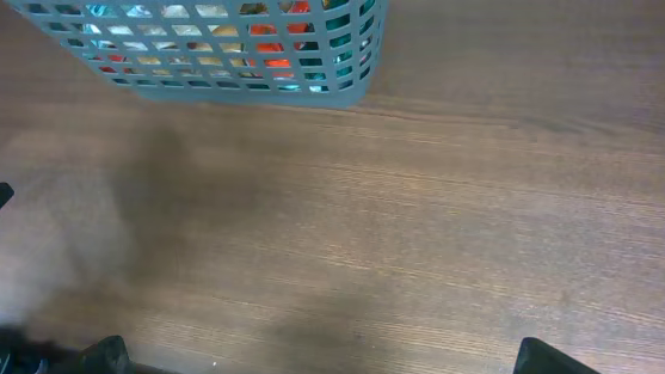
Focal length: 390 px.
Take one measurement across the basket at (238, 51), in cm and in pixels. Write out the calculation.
Real size ≈ 33.7 cm
Edges: (73, 53), (379, 53)
Apparent size = 379 - 73 = 306 px
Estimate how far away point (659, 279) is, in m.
0.345
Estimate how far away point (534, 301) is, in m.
0.356
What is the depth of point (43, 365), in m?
0.394
